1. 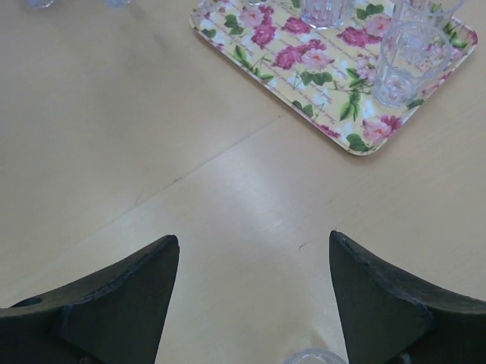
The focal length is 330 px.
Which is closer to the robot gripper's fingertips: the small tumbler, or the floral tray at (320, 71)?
floral tray

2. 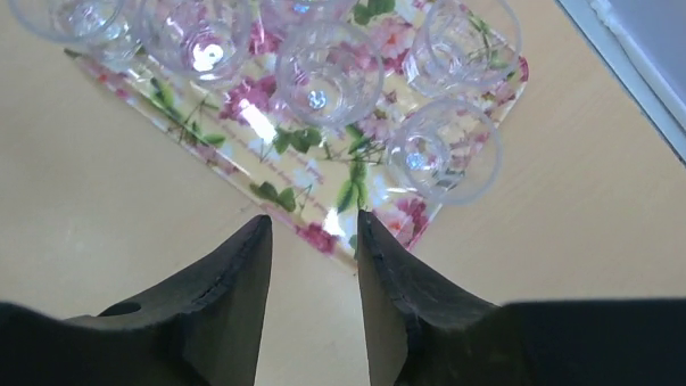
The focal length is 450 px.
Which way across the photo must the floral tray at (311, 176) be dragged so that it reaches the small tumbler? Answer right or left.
right

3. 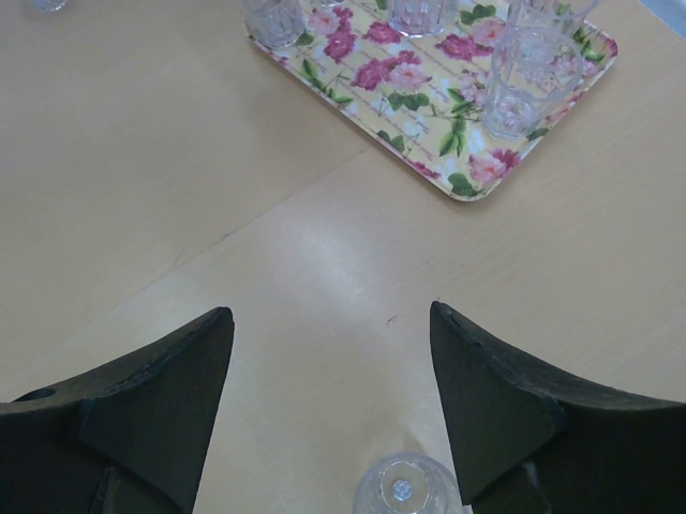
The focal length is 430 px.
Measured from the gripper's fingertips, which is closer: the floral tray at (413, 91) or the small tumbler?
floral tray

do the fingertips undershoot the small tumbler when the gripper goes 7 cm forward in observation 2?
Yes

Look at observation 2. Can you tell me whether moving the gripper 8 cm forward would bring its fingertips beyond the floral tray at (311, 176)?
No

